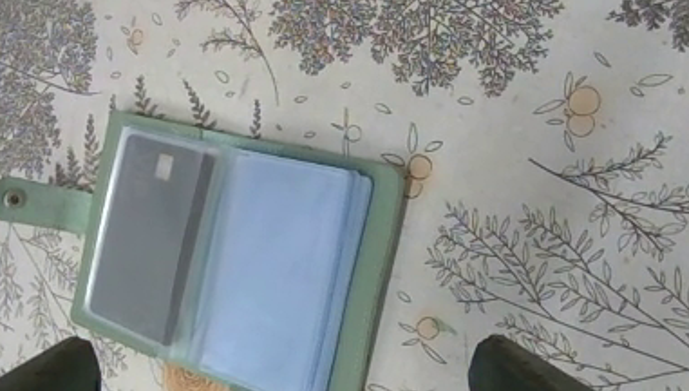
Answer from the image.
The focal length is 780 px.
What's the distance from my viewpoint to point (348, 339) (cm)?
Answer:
29.4 cm
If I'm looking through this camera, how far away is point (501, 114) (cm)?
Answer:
27.8 cm
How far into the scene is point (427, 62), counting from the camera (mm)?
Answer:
294 mm
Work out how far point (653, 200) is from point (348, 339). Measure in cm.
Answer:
11.7 cm
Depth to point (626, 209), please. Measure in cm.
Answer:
25.4 cm
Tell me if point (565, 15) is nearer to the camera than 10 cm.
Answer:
no
